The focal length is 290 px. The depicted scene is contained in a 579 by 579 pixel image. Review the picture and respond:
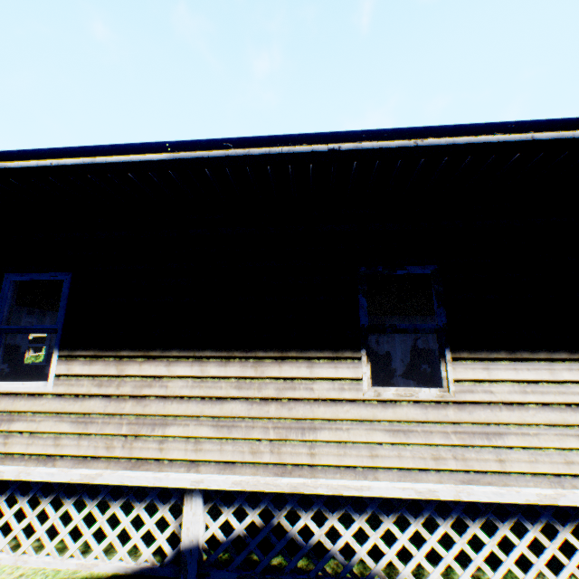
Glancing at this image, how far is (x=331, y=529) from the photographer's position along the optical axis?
414 cm

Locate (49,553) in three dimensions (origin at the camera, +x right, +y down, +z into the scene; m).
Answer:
(-3.00, 3.30, 3.62)

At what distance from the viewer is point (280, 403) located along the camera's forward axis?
3.48 meters

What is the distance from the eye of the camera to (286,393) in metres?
3.50

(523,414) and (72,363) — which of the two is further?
(72,363)

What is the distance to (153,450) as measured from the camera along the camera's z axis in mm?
3492

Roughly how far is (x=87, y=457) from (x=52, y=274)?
2.50 metres

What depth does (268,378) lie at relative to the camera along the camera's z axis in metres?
3.56

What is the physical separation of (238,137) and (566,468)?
483 cm

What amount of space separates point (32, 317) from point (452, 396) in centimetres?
1482

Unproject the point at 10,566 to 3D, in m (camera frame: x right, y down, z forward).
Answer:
(-3.26, 3.24, 3.38)

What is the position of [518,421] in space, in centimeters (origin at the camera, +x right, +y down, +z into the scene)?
(256, 147, 323)

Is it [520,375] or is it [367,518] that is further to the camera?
[367,518]

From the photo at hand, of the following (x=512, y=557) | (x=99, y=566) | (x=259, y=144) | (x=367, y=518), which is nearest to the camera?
(x=259, y=144)

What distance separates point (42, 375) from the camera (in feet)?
39.5

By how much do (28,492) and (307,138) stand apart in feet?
17.4

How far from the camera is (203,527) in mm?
3367

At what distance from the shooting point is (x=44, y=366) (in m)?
12.2

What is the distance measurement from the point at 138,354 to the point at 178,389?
0.72 m

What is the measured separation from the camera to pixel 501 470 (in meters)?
3.14

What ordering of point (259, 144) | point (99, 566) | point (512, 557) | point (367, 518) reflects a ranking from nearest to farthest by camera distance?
point (259, 144) < point (512, 557) < point (99, 566) < point (367, 518)

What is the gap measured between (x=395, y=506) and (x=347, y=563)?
79cm
